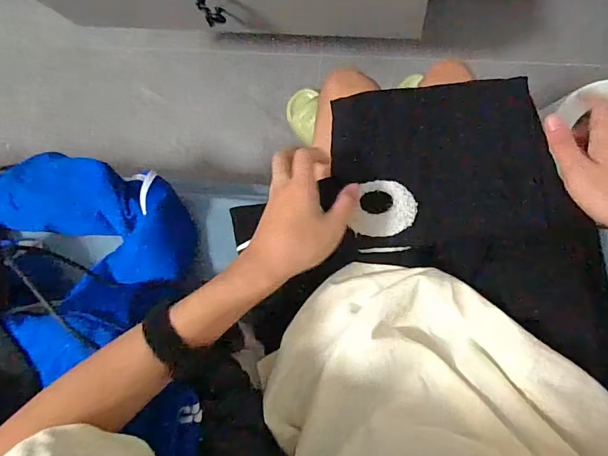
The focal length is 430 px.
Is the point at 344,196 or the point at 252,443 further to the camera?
the point at 252,443

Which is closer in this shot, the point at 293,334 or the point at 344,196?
the point at 344,196

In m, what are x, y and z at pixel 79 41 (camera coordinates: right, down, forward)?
(-0.634, -0.535, 1.218)

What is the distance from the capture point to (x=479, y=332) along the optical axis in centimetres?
41.2

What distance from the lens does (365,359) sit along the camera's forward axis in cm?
43.0

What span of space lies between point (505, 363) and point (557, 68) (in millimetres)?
896

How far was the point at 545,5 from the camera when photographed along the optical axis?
3.049 feet

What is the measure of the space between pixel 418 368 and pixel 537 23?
0.954 meters

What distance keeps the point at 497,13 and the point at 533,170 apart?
0.713 meters

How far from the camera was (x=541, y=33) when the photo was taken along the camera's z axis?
3.178ft

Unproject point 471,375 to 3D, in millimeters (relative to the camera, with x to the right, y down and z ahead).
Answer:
(160, 138, 413)

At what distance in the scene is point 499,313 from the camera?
0.407m

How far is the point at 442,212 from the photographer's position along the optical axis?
1.685 feet

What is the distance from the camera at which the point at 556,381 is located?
386 mm

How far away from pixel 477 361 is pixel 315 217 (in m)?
0.207

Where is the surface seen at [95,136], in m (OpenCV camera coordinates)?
(-0.616, -0.279, 1.307)

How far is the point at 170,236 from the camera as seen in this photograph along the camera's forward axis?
56.5 cm

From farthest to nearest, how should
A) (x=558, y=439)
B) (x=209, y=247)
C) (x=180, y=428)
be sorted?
(x=209, y=247), (x=180, y=428), (x=558, y=439)

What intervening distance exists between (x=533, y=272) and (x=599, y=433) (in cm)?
17.1

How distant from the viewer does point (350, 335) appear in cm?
44.0

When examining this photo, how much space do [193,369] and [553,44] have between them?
1.061 metres

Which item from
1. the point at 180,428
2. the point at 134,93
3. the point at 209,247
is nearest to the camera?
the point at 180,428

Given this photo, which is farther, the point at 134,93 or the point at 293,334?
the point at 134,93
